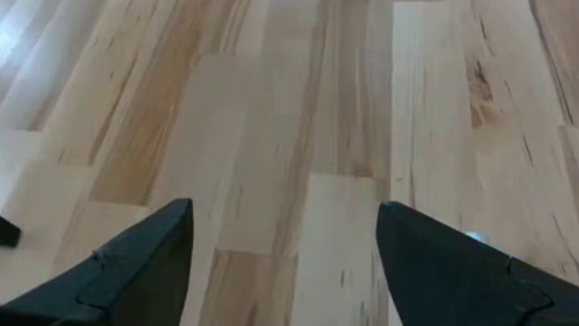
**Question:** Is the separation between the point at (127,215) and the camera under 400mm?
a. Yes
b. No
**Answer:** a. Yes

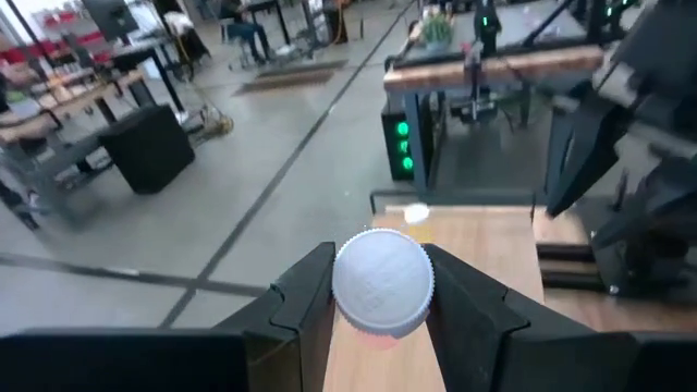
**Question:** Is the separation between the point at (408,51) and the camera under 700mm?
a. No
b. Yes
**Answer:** a. No

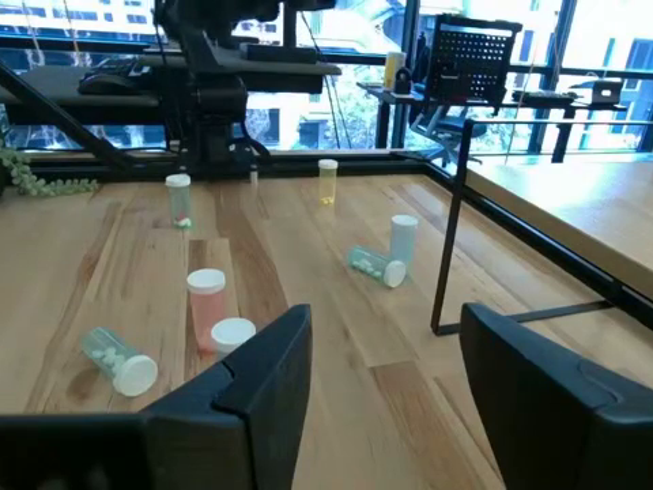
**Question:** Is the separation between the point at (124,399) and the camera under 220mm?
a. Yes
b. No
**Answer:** b. No

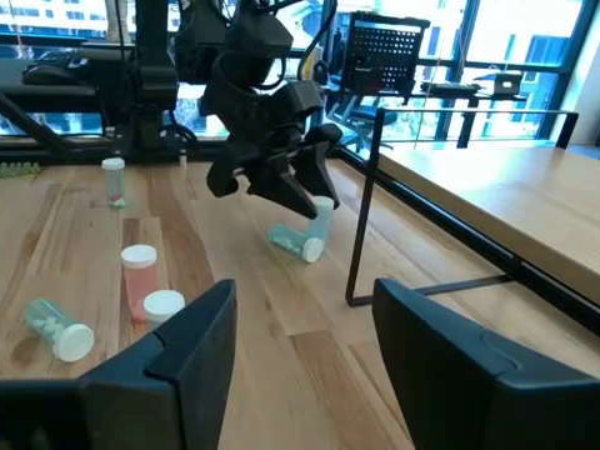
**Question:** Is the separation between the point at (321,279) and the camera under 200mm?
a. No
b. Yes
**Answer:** a. No

